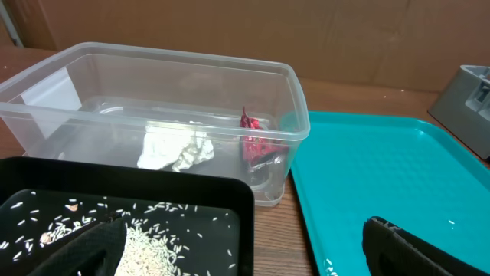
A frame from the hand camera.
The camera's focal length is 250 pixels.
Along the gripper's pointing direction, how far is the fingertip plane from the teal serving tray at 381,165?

Roughly 25 centimetres.

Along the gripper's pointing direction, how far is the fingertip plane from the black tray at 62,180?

Roughly 15 centimetres.

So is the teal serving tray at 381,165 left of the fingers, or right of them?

From what I can see, right.

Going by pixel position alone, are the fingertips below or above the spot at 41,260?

The fingertips appear above the spot at 41,260 in the photo.

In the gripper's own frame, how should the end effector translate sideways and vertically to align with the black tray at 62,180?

Go 20 centimetres left and 9 centimetres down.

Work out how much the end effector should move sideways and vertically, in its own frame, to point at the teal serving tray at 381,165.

It's 20 centimetres right and 13 centimetres down.

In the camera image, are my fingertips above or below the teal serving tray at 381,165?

The fingertips appear below the teal serving tray at 381,165 in the camera image.

